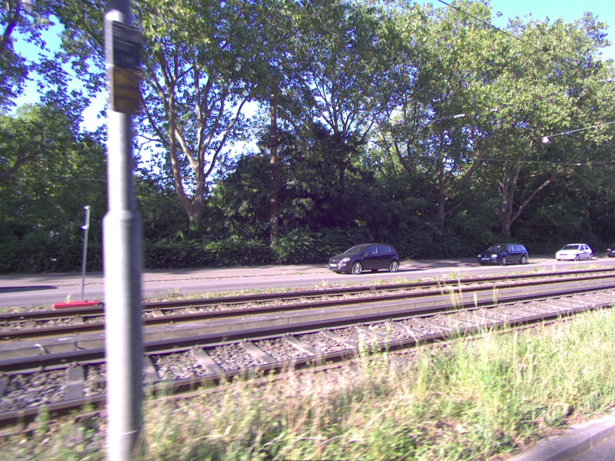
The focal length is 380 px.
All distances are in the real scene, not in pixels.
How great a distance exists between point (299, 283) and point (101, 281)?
26.1 ft

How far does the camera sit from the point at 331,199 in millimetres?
25113

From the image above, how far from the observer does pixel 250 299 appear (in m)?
8.56

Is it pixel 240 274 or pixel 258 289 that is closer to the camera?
pixel 258 289

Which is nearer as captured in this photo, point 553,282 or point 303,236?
point 553,282

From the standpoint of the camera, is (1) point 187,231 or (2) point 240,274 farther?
(1) point 187,231

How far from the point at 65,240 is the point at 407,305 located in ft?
54.6

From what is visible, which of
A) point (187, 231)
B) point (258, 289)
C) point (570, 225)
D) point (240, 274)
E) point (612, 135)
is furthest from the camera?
point (570, 225)

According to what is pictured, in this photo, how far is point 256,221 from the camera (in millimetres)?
23011

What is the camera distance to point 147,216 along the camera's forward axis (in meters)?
20.1

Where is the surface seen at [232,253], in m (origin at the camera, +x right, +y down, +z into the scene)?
(-4.24, 1.26, 21.49)

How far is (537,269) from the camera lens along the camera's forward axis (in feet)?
53.7

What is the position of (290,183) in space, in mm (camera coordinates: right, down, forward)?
(-991, -2593, 22021)

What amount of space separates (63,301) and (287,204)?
48.8 ft

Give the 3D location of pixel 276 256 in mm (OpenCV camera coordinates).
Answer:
(-1819, 1472, 22606)

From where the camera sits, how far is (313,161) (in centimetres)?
2522

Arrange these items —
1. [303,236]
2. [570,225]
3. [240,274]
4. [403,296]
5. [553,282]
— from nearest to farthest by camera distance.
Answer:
[403,296], [553,282], [240,274], [303,236], [570,225]

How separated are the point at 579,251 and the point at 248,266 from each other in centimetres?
2940

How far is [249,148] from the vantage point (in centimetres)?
2728

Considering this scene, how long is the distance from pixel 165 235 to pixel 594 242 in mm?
51799

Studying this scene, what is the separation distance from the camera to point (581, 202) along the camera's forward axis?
4487 cm

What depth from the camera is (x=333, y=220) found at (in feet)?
89.3

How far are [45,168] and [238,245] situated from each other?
608 inches
